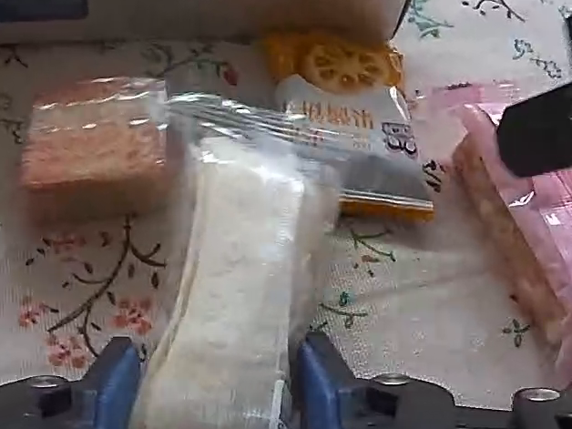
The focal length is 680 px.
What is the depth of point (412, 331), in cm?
17.5
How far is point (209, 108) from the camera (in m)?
0.19
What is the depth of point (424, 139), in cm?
21.5
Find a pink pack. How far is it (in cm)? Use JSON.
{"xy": [559, 243], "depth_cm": 15.9}
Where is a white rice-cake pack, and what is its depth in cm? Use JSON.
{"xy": [241, 288], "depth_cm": 14.1}
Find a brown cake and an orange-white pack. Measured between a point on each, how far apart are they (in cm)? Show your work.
Brown cake: at (98, 147), depth ~ 17.7 cm
Orange-white pack: at (345, 115), depth ~ 19.8 cm
Gap across the image ~ 7.0 cm
Depth gap = 19.8 - 17.7 = 2.1 cm
Distance = sqrt(gap across the image**2 + depth gap**2) = sqrt(7.0**2 + 2.1**2) = 7.3 cm
